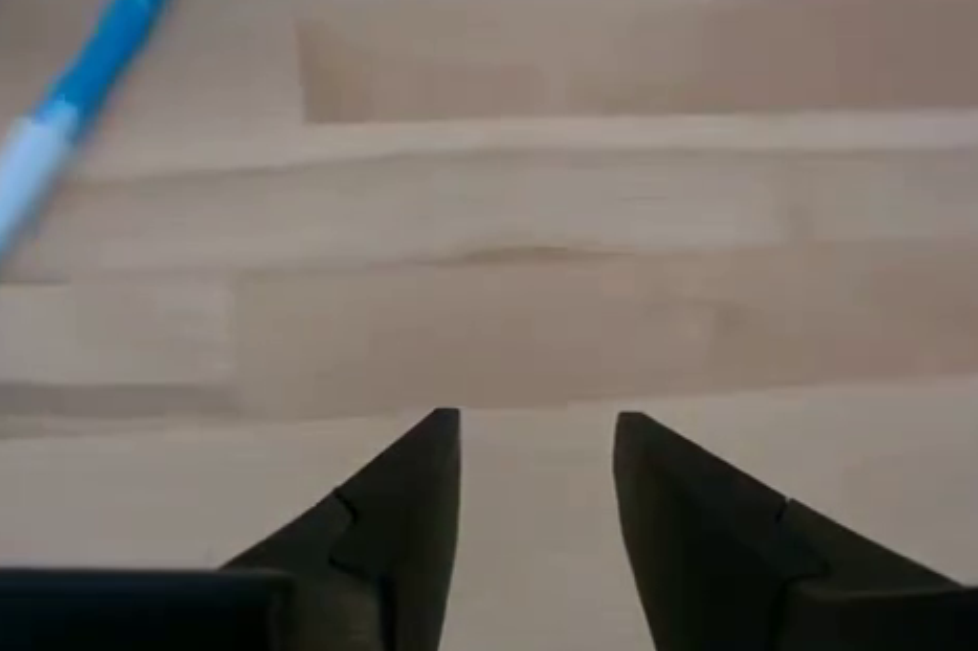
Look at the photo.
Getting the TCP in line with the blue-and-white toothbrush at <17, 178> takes 14.7 centimetres to the left and 2.7 centimetres up.
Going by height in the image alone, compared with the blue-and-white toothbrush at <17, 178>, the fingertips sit lower.
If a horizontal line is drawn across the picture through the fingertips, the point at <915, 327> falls above it.
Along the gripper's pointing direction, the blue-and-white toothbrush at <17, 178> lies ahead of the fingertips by 10.7 centimetres.
